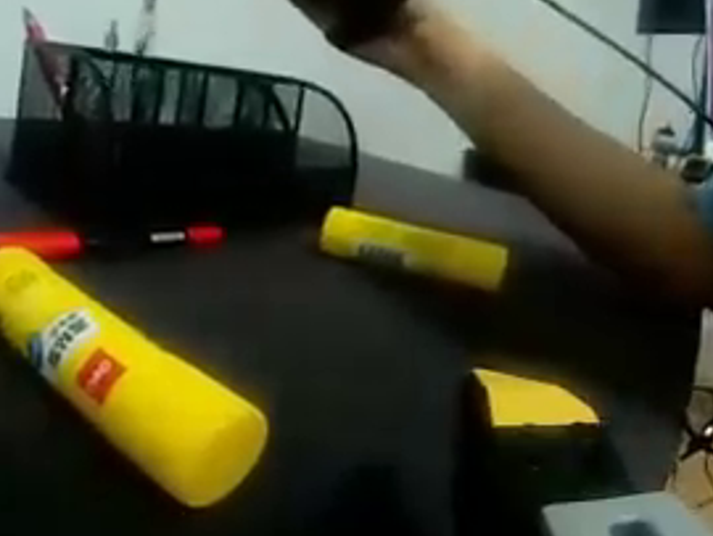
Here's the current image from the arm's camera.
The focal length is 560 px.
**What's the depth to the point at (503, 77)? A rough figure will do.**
35 cm

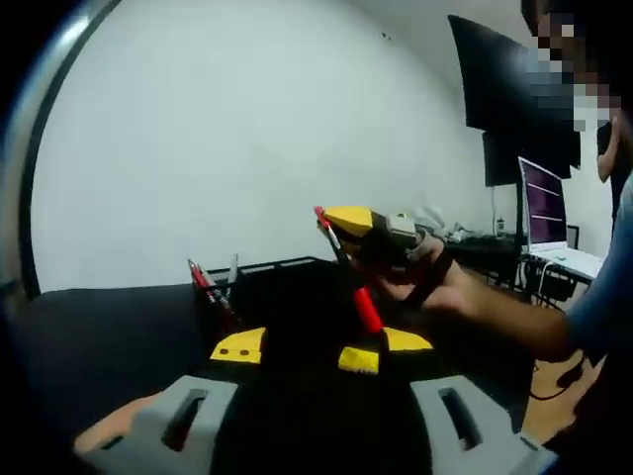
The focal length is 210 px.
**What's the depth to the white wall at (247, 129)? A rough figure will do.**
55 cm

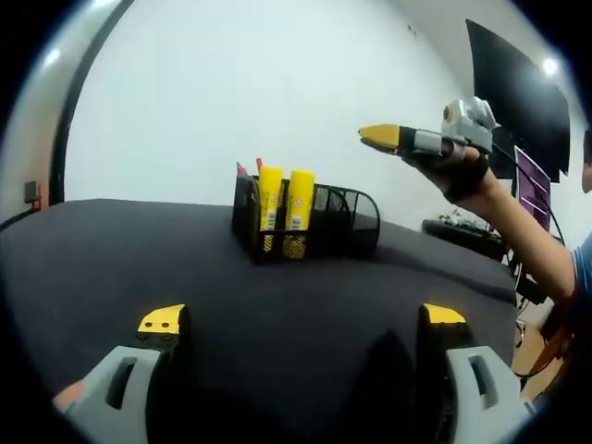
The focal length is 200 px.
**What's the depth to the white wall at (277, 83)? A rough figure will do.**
55 cm

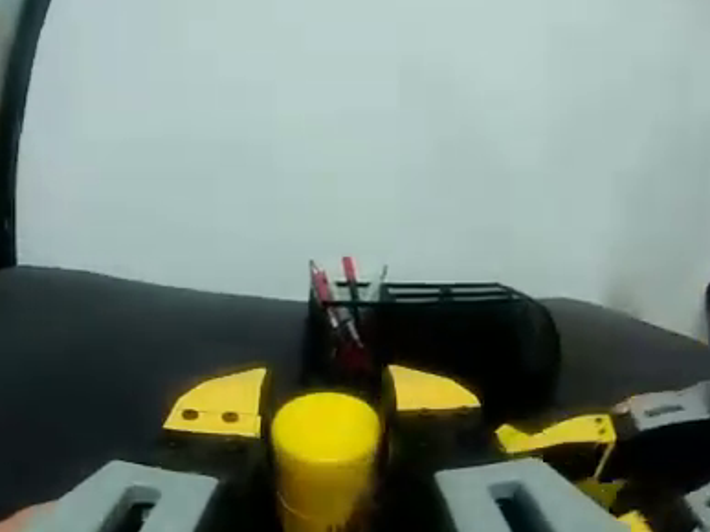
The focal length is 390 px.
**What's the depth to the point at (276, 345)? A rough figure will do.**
47 cm

